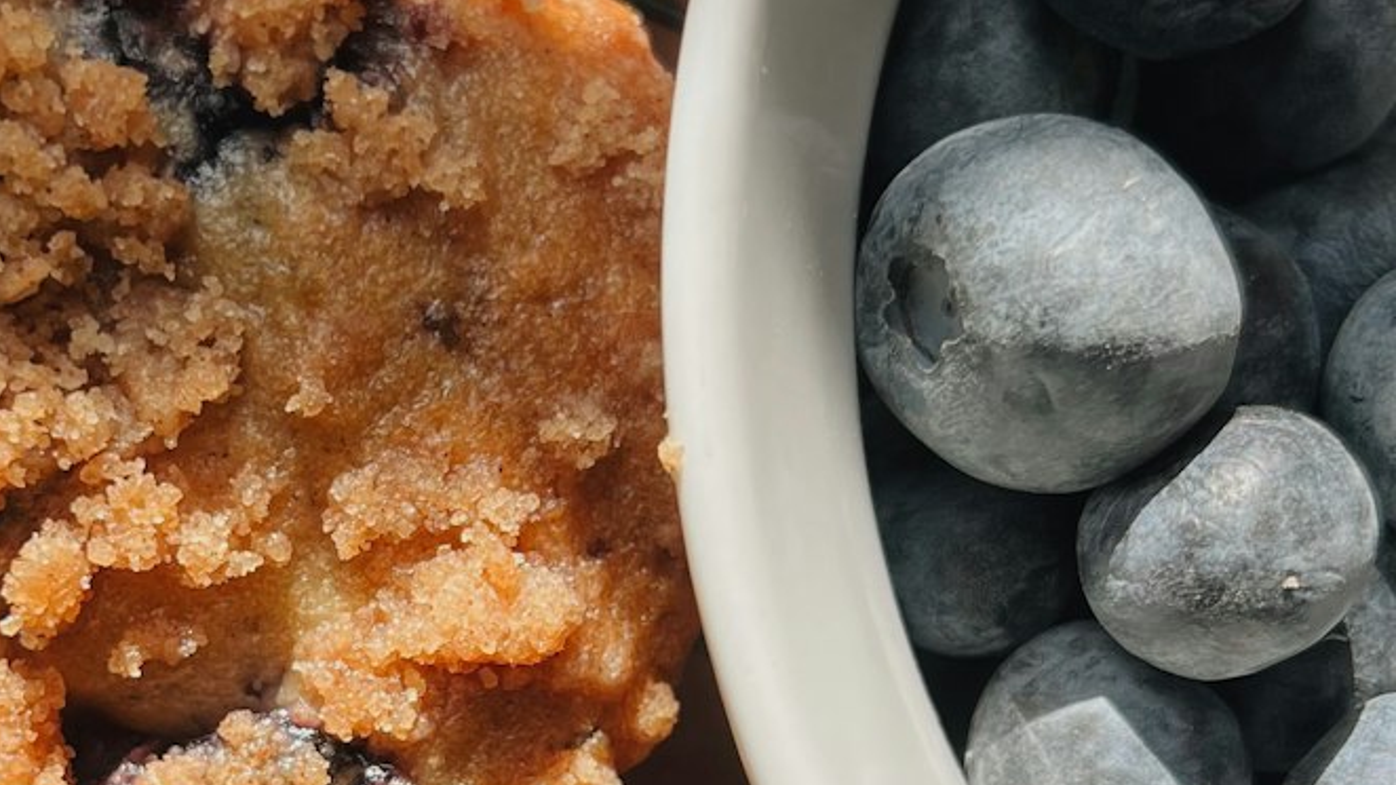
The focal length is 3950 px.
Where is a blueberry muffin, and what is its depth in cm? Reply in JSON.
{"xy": [76, 404], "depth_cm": 22.5}
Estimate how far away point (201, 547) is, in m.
0.226
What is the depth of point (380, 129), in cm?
22.6
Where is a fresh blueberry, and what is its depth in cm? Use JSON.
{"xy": [1044, 302], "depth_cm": 19.4}
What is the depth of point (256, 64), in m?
0.226
